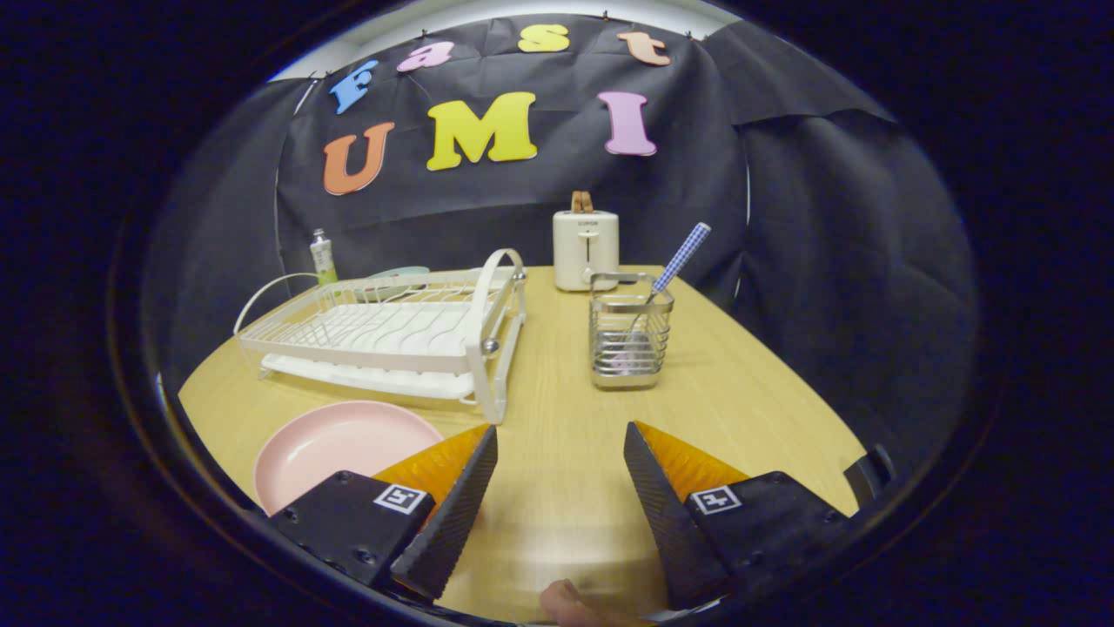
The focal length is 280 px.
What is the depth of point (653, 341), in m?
0.26
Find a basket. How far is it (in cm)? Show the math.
Location: (628, 341)
Edges: (589, 330), (668, 333)
Size in the image = √((668 - 589)² + (333 - 330)²) = 79 px
True size ≈ 7.3 cm
Depth = focal length × true size / size in the image = 280 × 7.3 / 79 = 25.9 cm
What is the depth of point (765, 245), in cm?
68.6
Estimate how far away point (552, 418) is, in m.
0.23
